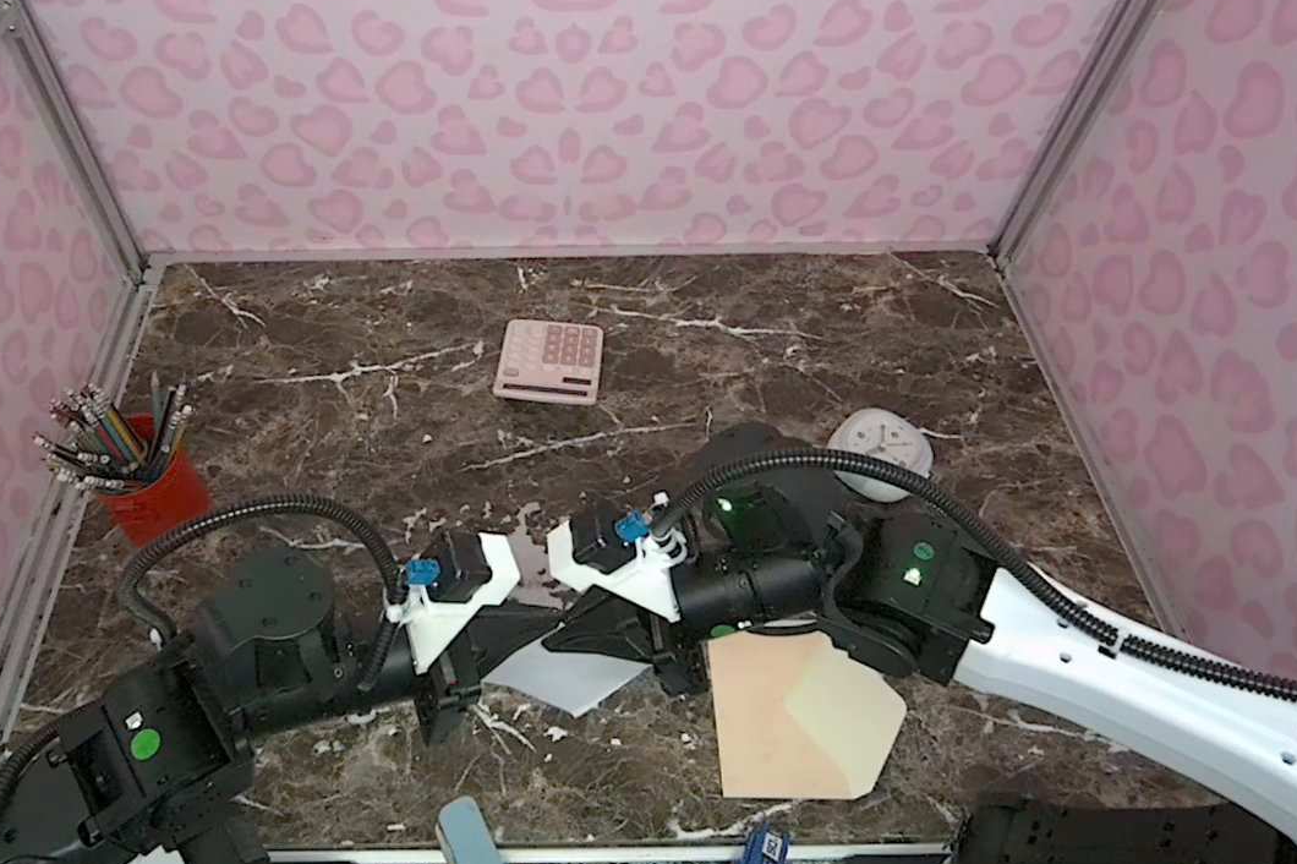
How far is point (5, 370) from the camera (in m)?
1.00
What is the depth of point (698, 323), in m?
1.16
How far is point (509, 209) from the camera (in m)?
1.22
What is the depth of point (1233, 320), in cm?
89.3
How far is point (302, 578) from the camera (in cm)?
49.6
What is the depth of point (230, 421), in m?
1.06
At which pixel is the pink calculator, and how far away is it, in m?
(547, 362), 1.093 m
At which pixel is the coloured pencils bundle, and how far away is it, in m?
(91, 442), 0.864 m
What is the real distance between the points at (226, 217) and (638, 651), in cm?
85.4
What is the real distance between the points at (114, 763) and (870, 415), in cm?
82.7
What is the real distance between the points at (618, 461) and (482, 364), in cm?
20.8
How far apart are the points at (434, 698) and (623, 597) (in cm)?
12.6
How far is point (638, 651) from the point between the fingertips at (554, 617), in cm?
6.1
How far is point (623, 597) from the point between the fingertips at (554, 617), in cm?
7.8
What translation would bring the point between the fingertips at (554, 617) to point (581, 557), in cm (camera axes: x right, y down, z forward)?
1.3, -6.0, -8.0
